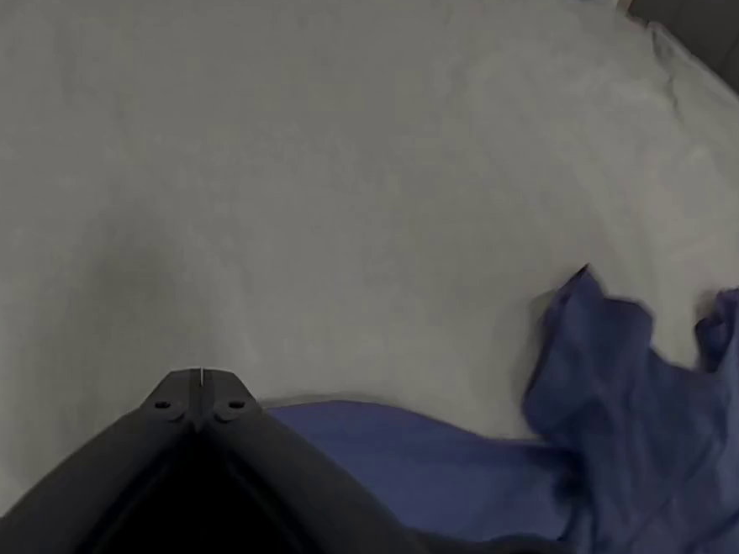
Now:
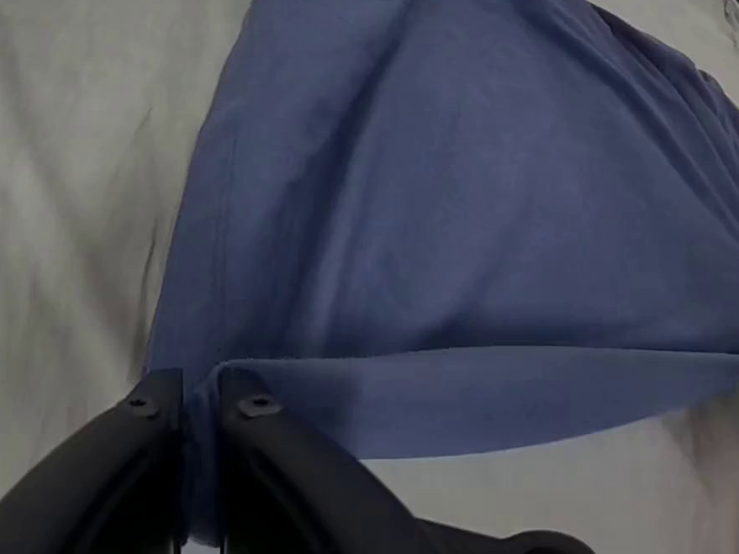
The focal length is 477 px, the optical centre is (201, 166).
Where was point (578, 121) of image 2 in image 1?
hidden
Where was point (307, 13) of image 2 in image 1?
hidden
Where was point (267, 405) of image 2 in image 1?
on the gripper
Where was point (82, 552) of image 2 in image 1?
on the gripper
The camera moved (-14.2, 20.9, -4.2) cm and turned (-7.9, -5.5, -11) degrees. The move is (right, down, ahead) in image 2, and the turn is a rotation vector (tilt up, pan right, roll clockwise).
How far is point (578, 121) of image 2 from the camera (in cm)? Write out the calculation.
In image 1: hidden, so can't triangulate
Depth by eye ≈ 22.7 cm
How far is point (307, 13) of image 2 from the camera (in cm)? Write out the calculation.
In image 1: hidden, so can't triangulate
Depth by eye ≈ 22.8 cm
